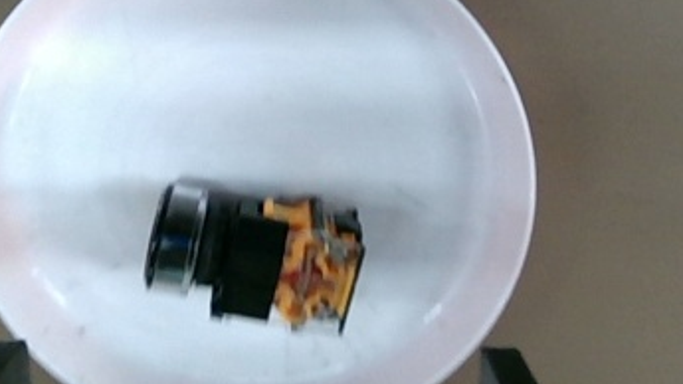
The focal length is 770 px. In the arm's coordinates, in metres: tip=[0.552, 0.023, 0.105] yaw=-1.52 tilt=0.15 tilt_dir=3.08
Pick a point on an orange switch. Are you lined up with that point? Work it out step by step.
Orange switch: at (258, 260)
Going straight down, the gripper lands at: (280, 198)
Error right in the image ≈ -0.006 m
Error up in the image ≈ -0.014 m
Image right, in the arm's axes = (cos(yaw), sin(yaw)) = (cos(-1.52), sin(-1.52)) = (0.051, -0.999)
Image up, in the arm's axes = (-sin(yaw), cos(yaw)) = (0.999, 0.051)
Move = error right × image right + error up × image up = -0.006 × (0.051, -0.999) + (-0.014) × (0.999, 0.051) = (-0.014, 0.005) m
Target = tip + move = (0.552, 0.023) + (-0.014, 0.005) = (0.538, 0.028) m
Length of the move = √((-0.014)² + 0.005²) = 0.015 m
Lined up (within 0.02 m)? 0.015 < 0.02, so yes
